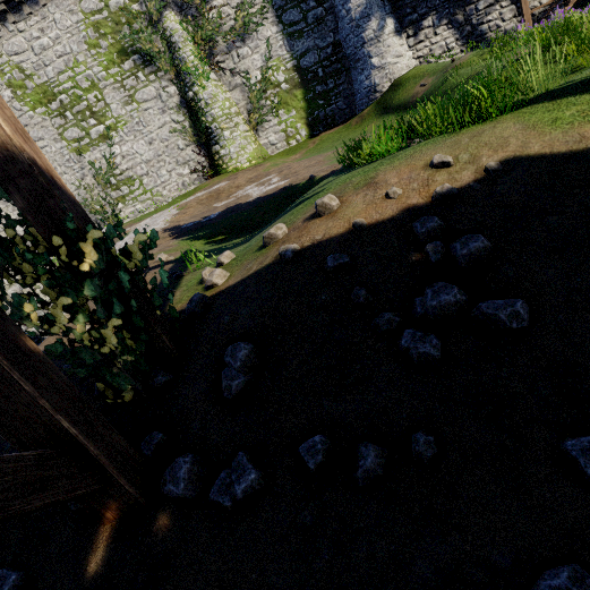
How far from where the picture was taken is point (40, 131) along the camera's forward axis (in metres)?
21.8

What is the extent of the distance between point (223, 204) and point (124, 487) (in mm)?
14738

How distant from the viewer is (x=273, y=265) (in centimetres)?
396

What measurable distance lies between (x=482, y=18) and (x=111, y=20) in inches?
815

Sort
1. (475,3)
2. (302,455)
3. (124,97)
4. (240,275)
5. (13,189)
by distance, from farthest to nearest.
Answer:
(124,97), (475,3), (240,275), (13,189), (302,455)

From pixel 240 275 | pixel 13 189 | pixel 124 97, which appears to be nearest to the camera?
pixel 13 189

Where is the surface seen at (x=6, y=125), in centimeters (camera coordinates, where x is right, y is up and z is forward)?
(-221, 130, 274)

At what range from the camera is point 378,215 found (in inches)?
145

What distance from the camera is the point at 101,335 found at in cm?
327

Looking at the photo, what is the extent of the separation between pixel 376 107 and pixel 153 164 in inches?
565

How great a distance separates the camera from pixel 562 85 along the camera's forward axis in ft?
13.5

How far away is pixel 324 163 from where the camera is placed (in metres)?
14.9

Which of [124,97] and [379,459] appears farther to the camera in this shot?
[124,97]

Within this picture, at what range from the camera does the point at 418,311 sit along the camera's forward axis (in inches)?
110

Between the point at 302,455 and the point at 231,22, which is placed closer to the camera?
the point at 302,455

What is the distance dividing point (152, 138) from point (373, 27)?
1446 cm

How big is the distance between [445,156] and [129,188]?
953 inches

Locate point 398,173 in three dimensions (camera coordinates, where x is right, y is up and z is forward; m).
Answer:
(1.17, 1.37, 4.02)

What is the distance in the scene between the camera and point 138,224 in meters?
19.9

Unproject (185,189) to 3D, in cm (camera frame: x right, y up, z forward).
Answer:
(-737, 708, 2411)

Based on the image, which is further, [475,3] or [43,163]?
[475,3]

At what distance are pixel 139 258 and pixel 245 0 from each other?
23.3 m

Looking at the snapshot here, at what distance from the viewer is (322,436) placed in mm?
2477
